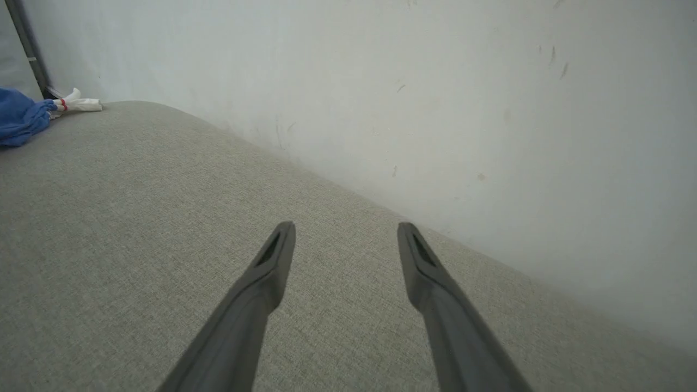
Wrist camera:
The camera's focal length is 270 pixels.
Which one's further back, point column 383, row 291 or the pale wall seen at column 435, row 81? Answer in a sentence.
Out of point column 383, row 291 and the pale wall seen at column 435, row 81, the one further from the camera is the pale wall seen at column 435, row 81.

How far away does point column 362, row 328 sit from the point where this was shot? Answer in a sentence.
Measured from the camera, point column 362, row 328 is 19.4 cm away.

At what distance from the camera does point column 617, row 195 appear? Answer in a sentence.
The camera sees point column 617, row 195 at a depth of 28.6 cm.

Estimate the distance between the camera and point column 275, row 331. Tell me briefly.
The depth of point column 275, row 331 is 18.1 cm.

Between the pale wall seen at column 435, row 81 and point column 383, row 291, how far is it? Answer in a sentence.
Between point column 383, row 291 and the pale wall seen at column 435, row 81, the distance is 26.8 cm.

What is the distance between point column 362, row 328 and point column 59, row 193, measured point to point? Answer in a sentence.
In the real scene, point column 362, row 328 and point column 59, row 193 are separated by 32.3 cm, point to point.

distance camera point column 59, row 193
Answer in a sentence.
The distance between the lens and point column 59, row 193 is 25.9 cm.

Point column 561, row 221 nearer to the lens than point column 378, row 337? Reply YES or NO.
NO.

